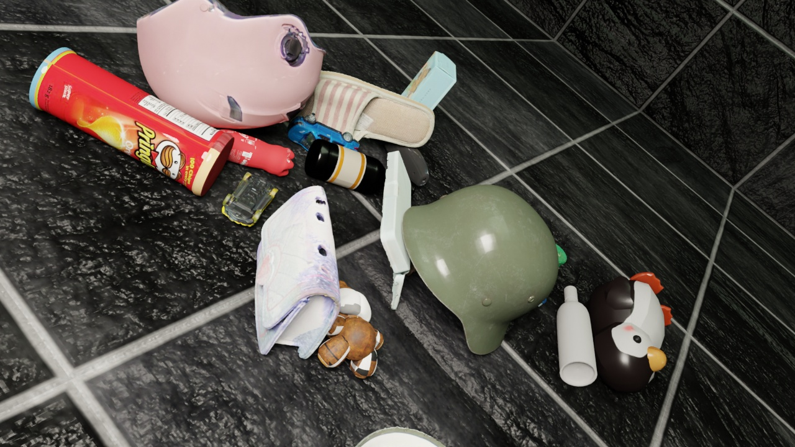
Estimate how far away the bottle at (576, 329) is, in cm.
90.4
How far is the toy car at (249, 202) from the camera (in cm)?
73.7
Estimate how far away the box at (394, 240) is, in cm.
78.4
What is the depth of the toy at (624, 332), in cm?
91.0
